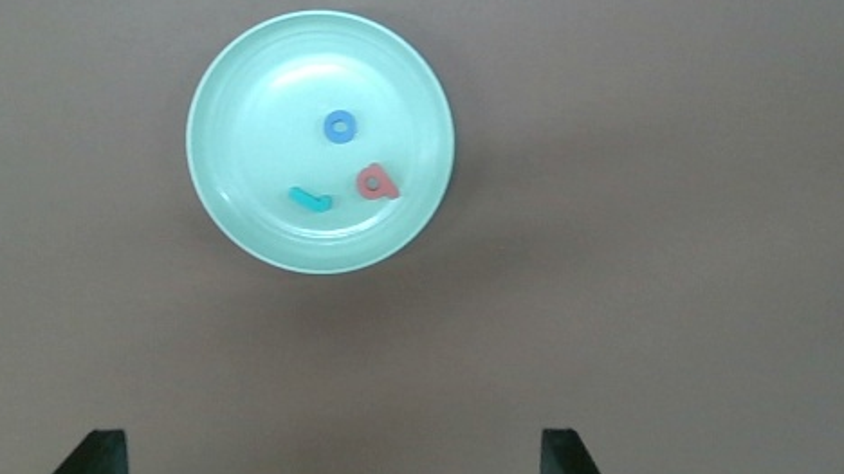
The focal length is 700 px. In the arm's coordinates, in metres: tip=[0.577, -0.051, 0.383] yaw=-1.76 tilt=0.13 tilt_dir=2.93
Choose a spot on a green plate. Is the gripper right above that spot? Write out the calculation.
Green plate: pixel (321, 132)
Where the gripper would land: (368, 154)
Error right in the picture ≈ -0.036 m
Error up in the picture ≈ 0.018 m
Picture right, in the arm's axes = (cos(yaw), sin(yaw)) = (cos(-1.76), sin(-1.76)) = (-0.188, -0.982)
Picture up, in the arm's axes = (-sin(yaw), cos(yaw)) = (0.982, -0.188)
Move = error right × picture right + error up × picture up = -0.036 × (-0.188, -0.982) + 0.018 × (0.982, -0.188) = (0.024, 0.032) m
New position = tip + move = (0.577, -0.051) + (0.024, 0.032) = (0.601, -0.019) m
Distance to move = √(0.024² + 0.032²) = 0.040 m
Lined up (within 0.02 m)? 0.040 ≥ 0.02, so no
